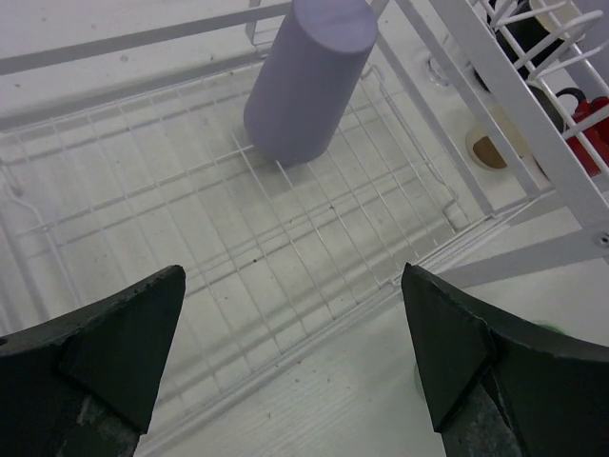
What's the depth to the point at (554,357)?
6.3 cm
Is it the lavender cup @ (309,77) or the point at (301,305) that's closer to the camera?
the lavender cup @ (309,77)
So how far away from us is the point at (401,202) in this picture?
42.2 cm
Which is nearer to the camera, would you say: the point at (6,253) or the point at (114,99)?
the point at (6,253)
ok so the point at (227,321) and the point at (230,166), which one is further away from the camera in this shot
the point at (230,166)
